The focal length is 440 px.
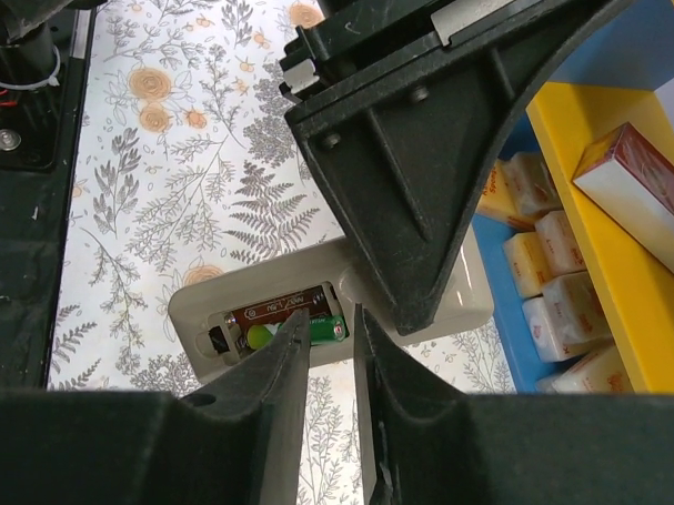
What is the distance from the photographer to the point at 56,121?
38.6cm

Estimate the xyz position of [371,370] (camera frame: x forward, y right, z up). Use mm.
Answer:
(95, 8, -26)

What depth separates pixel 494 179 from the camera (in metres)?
0.503

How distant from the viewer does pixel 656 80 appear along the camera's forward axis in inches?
18.65

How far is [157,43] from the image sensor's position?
454 mm

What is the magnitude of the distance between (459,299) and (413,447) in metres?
0.115

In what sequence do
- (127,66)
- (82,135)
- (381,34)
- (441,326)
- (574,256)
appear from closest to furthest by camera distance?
1. (381,34)
2. (441,326)
3. (82,135)
4. (127,66)
5. (574,256)

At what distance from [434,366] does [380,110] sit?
354 millimetres

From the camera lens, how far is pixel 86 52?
0.422m

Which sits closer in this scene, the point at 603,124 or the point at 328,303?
the point at 328,303

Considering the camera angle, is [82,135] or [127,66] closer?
[82,135]

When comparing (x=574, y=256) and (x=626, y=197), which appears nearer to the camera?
(x=626, y=197)

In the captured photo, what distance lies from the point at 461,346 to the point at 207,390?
415 millimetres

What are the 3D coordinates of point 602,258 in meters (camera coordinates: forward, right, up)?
(0.369, 0.226, -0.005)

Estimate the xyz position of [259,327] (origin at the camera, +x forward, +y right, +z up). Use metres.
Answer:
(0.178, -0.032, -0.031)

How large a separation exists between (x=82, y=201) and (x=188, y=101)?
147 millimetres

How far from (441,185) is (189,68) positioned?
40.7cm

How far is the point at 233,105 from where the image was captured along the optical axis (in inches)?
18.14

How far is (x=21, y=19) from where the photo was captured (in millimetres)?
303

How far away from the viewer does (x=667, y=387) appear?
1.129ft

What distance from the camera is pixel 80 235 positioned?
0.363m

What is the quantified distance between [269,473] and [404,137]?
106 millimetres

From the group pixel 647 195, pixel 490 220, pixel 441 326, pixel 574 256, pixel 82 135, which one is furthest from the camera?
pixel 490 220
